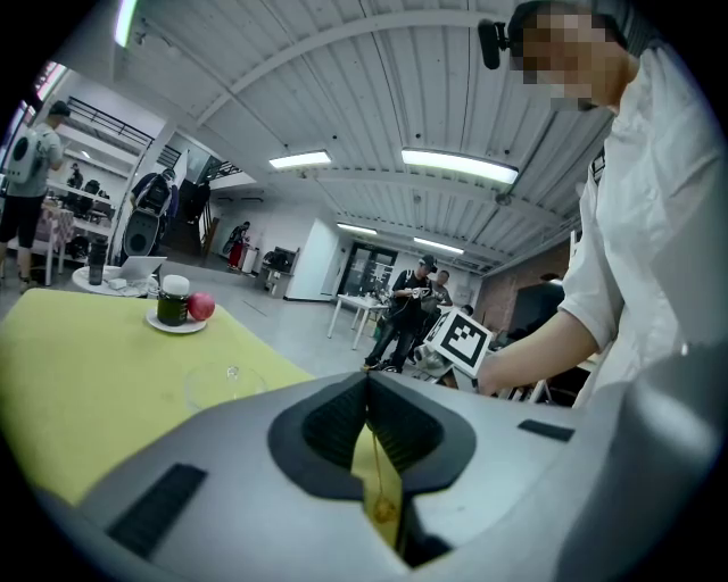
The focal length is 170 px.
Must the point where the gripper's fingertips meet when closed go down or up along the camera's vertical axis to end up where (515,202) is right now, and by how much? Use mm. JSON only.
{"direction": "up", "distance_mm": 1156}

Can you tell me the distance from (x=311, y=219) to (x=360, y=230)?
116.7cm

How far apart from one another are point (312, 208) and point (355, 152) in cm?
201.0

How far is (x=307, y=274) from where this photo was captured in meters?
3.921

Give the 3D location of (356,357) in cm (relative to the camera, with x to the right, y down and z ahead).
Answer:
(-10.2, 92.0, 220.1)

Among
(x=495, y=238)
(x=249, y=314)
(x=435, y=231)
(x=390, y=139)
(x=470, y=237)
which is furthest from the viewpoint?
(x=435, y=231)

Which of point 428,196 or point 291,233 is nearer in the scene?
point 428,196

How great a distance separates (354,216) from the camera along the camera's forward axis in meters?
4.054

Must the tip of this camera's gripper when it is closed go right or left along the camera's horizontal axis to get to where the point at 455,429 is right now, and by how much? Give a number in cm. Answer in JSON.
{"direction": "right", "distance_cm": 2.1}

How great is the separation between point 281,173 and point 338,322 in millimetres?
3247

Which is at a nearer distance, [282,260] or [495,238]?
[495,238]

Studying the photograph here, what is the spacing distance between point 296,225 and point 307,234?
0.404 meters

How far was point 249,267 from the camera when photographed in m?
3.711

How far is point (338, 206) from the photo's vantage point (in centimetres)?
367.0

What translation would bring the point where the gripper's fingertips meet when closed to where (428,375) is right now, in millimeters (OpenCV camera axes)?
(79, 65, 102)

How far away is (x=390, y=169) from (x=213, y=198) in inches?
219.15

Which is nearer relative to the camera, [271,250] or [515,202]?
[515,202]

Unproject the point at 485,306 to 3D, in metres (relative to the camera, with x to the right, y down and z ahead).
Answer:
(2.821, 0.409, 3.523)

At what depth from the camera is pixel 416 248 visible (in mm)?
4052

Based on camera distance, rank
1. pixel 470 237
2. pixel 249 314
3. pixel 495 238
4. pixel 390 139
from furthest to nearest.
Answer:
pixel 470 237 → pixel 495 238 → pixel 249 314 → pixel 390 139

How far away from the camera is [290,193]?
3.540 m

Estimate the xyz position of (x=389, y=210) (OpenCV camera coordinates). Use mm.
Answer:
(512, -1582, 3279)

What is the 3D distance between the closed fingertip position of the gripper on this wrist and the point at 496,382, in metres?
0.200

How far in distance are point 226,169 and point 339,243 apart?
403.5cm

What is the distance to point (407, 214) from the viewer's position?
10.400 ft

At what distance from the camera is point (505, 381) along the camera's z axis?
0.177 m

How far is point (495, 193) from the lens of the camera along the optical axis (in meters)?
1.703
